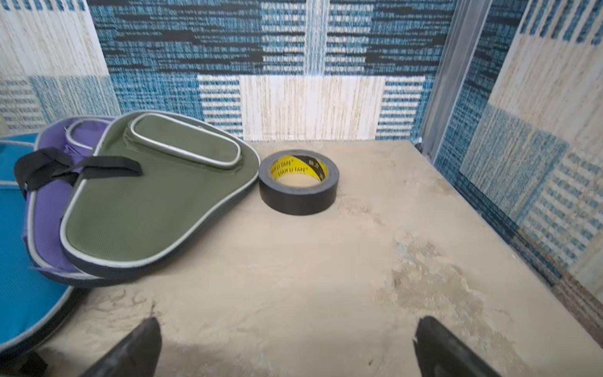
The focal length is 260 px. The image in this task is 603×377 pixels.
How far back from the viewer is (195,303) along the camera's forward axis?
227 millimetres

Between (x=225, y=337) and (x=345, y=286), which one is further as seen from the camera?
(x=345, y=286)

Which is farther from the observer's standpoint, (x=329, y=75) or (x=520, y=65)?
(x=329, y=75)

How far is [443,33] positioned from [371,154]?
0.209 meters

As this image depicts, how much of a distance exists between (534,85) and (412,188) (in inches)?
6.71

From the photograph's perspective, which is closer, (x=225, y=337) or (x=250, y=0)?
(x=225, y=337)

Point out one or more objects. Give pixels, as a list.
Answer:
- tape roll (298,181)

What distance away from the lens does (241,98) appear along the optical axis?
1.501ft

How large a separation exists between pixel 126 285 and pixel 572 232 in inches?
17.60

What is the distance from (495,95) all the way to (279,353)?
407 millimetres

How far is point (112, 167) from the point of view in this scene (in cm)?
26.1

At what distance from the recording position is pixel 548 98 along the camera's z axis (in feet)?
0.984

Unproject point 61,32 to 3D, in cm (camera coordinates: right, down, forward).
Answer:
(-36.6, -22.1, 37.9)

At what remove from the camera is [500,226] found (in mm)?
374

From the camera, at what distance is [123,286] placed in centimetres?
23.4

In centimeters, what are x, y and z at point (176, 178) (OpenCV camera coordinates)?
(-14.6, -1.1, 29.7)

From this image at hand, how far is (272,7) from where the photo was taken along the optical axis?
394mm

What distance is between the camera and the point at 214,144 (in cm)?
37.5
